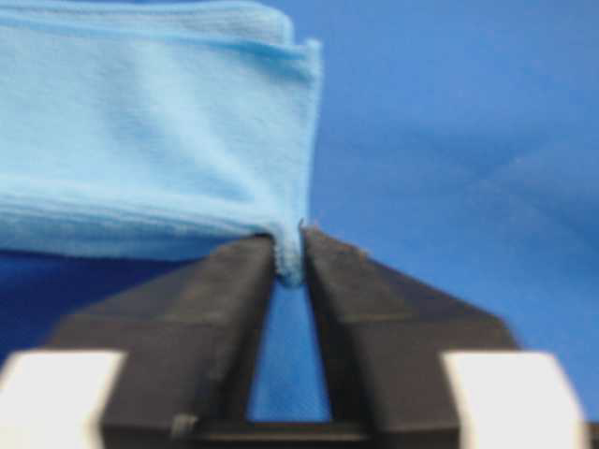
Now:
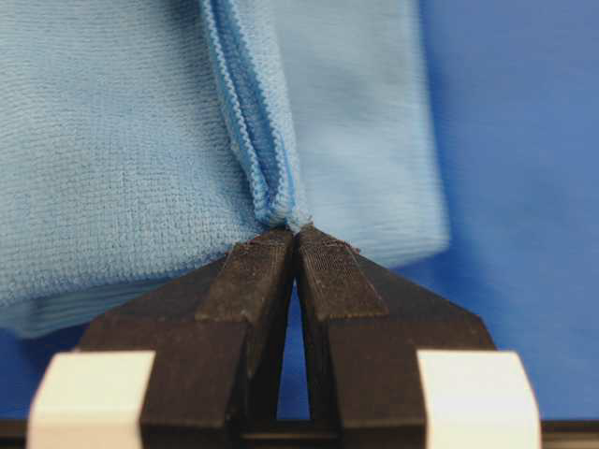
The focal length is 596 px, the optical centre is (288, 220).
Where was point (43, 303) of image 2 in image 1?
out of view
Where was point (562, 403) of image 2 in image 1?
out of view
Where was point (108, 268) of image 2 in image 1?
out of view
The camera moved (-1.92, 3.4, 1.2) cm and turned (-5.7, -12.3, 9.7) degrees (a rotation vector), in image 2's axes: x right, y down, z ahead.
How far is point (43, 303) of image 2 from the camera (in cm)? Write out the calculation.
In image 1: out of view, so can't triangulate
Estimated depth ≈ 18.1 cm
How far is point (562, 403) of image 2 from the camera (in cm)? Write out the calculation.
In image 1: out of view, so can't triangulate
Estimated depth ≈ 16.5 cm
